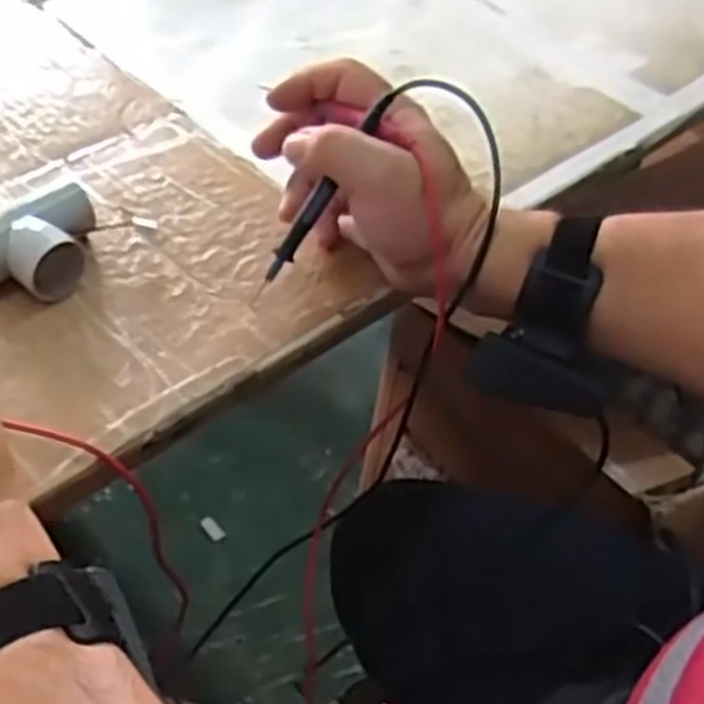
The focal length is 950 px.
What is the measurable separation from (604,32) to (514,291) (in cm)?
36.9

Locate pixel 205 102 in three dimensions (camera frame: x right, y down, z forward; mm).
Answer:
(-100, -169, 636)

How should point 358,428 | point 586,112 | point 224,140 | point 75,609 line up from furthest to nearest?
point 358,428, point 586,112, point 224,140, point 75,609

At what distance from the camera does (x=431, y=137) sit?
19.09 inches

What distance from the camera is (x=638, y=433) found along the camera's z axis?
3.222 ft

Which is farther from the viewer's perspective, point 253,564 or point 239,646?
point 253,564

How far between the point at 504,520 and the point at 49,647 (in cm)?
45.7

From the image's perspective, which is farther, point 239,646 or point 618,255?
point 239,646

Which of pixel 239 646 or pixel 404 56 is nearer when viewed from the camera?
pixel 404 56

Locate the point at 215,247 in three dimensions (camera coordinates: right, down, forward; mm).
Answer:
(-77, -59, 534)

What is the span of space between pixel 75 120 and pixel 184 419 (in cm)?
25.0

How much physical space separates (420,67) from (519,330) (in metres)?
0.29

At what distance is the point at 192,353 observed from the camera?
18.80 inches

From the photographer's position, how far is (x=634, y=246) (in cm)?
46.0

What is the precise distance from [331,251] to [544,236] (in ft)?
0.41

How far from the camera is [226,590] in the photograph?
1.22 meters

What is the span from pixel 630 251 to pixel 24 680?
1.073 feet

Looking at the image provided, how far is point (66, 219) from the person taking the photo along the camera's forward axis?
497 mm

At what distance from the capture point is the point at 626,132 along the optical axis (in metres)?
0.66

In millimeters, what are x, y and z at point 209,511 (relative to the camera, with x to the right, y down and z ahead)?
(-193, 217, 1278)

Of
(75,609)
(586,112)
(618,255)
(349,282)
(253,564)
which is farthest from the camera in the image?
(253,564)

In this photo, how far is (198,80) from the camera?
655 mm

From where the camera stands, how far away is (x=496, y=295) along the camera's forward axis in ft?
1.61
